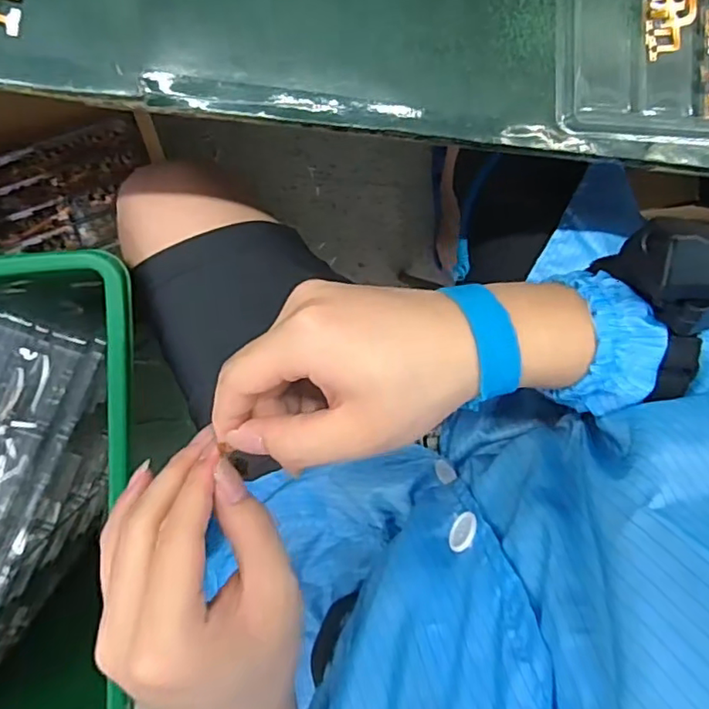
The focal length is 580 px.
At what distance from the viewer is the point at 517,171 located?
1.712 feet

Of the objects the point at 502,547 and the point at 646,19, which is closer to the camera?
the point at 502,547

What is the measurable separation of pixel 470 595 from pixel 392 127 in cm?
24.4

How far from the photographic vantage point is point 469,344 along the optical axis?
247 mm

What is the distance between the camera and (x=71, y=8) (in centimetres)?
29.5

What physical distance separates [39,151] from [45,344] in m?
0.511

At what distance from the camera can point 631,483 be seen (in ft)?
0.722

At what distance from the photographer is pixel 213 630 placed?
24.8 centimetres

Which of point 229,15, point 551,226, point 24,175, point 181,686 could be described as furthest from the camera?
point 24,175

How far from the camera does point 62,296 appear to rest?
1.936ft

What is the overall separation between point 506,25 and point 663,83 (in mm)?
106

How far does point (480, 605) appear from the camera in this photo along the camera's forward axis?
0.895 ft

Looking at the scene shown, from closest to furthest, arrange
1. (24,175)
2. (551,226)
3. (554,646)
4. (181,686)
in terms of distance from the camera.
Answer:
(554,646), (181,686), (551,226), (24,175)

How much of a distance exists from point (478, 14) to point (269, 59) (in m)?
0.128

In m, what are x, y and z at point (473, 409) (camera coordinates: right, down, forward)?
(0.085, 0.035, 0.416)

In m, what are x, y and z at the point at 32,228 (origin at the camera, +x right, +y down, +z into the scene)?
(-0.477, -0.194, 0.872)

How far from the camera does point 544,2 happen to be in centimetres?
31.6

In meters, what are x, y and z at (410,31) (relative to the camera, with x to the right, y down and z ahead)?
(0.033, -0.192, 0.314)

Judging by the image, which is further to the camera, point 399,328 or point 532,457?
point 532,457

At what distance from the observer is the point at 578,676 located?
199mm

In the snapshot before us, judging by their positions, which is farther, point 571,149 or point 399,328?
point 571,149

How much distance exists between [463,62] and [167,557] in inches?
11.55

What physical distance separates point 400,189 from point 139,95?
2.567 feet
